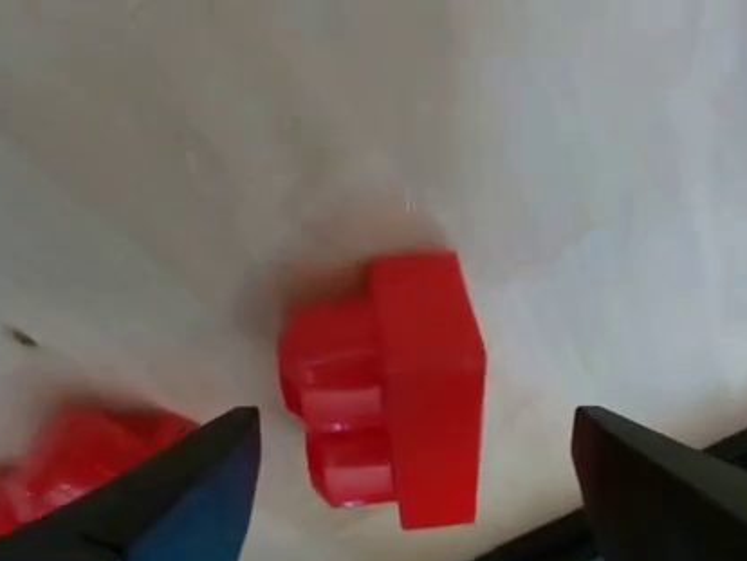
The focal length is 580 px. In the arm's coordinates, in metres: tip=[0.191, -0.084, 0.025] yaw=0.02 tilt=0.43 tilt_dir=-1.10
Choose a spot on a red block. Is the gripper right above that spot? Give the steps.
Red block: pixel (385, 392)
Spot straight below the gripper: (412, 399)
Offset right in the image ≈ -0.005 m
Offset up in the image ≈ 0.000 m
Image right, in the arm's axes = (cos(yaw), sin(yaw)) = (cos(0.02), sin(0.02)) = (1.000, 0.020)
Image up, in the arm's axes = (-sin(yaw), cos(yaw)) = (-0.020, 1.000)
Move = offset right * image right + offset up * image up = -0.005 * (1.000, 0.020) + 0.000 * (-0.020, 1.000) = (-0.005, 0.000) m
Target = tip + move = (0.191, -0.084) + (-0.005, 0.000) = (0.186, -0.084) m
Length of the move = sqrt((-0.005)^2 + 0.000^2) = 0.005 m
Lined up (within 0.02 m)? 0.005 < 0.02, so yes
